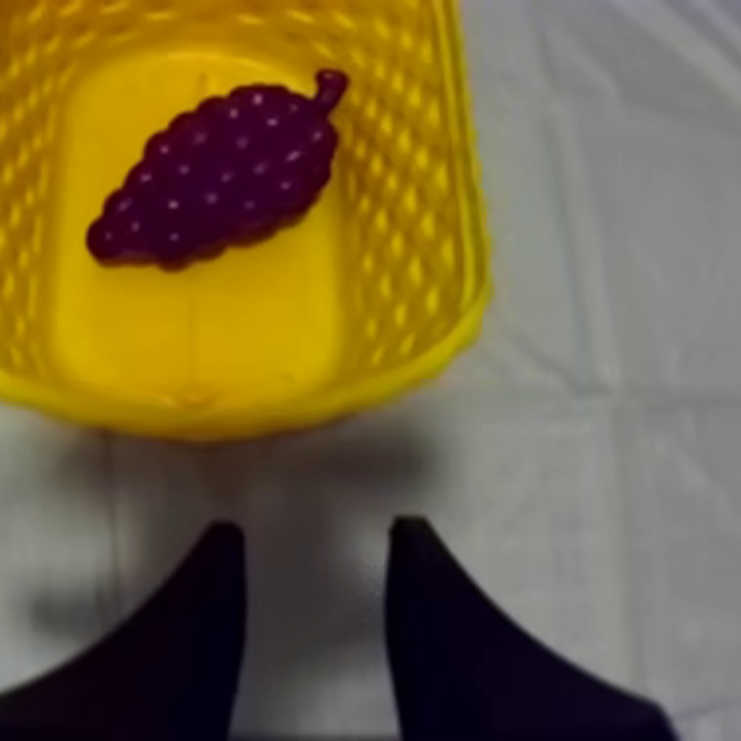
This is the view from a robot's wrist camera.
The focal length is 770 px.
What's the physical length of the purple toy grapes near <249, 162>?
10 centimetres
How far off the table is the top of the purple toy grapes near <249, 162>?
5 centimetres
